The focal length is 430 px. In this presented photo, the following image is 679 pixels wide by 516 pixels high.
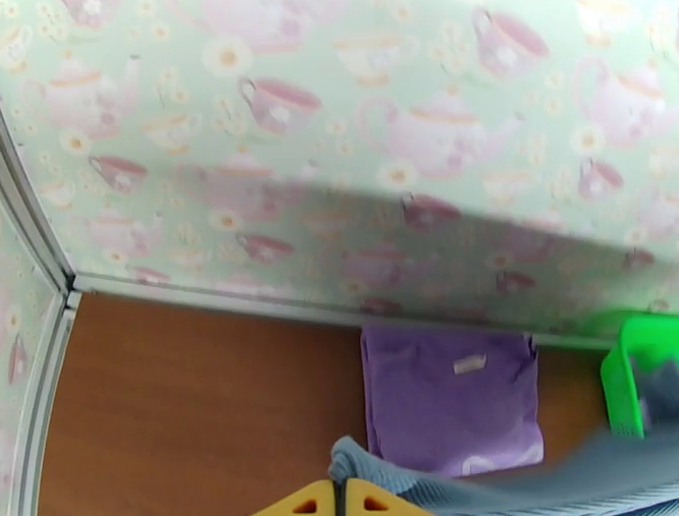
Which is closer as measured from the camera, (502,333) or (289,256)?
(289,256)

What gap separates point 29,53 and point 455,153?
1.301 feet

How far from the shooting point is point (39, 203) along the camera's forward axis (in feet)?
1.361

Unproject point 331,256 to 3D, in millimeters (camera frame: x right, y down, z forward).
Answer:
(-10, -1, 496)

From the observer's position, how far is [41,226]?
435 millimetres

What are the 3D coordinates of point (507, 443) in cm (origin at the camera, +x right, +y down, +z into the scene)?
(21.0, 22.9, 46.8)

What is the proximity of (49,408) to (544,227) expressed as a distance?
63.6 cm

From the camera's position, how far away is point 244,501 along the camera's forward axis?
41.3 centimetres

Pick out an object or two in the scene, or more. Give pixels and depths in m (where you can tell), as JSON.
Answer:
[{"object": "bright purple shirt", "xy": [452, 403], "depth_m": 0.495}, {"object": "cloth", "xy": [569, 484]}]

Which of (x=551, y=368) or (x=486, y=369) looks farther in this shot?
(x=551, y=368)

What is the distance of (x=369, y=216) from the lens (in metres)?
0.436

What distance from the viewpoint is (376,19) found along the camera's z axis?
10.45 inches

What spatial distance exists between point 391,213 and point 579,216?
0.213 m

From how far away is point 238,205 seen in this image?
427 mm

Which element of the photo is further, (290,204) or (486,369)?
(486,369)

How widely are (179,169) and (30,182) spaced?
0.203 meters

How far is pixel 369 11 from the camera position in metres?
0.260

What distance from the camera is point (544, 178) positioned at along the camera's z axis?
1.244 ft
